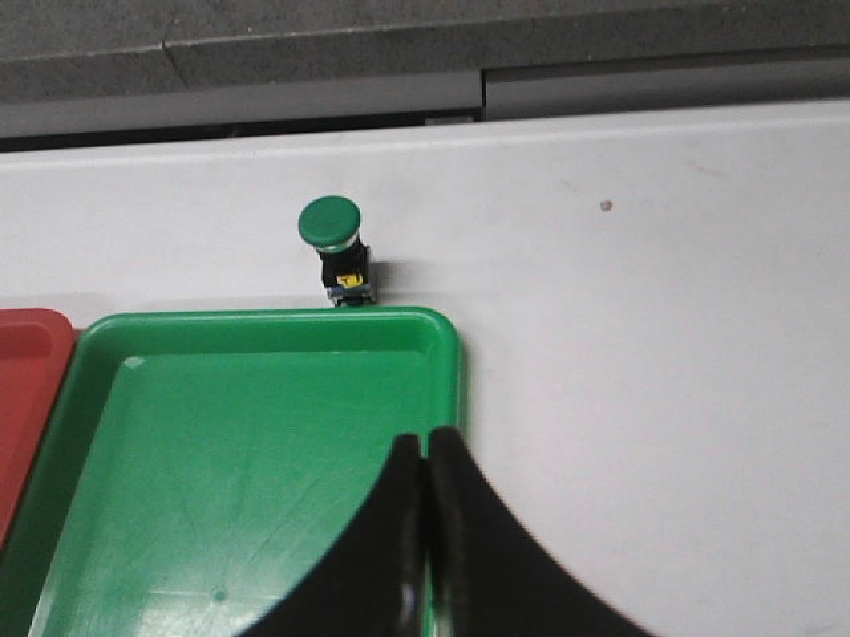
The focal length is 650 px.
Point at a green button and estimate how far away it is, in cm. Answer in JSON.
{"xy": [328, 222], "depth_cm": 39.0}
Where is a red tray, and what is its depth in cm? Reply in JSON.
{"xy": [36, 337], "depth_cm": 44.2}
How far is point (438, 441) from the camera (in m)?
0.11
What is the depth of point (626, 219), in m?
0.46
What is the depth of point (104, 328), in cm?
43.2
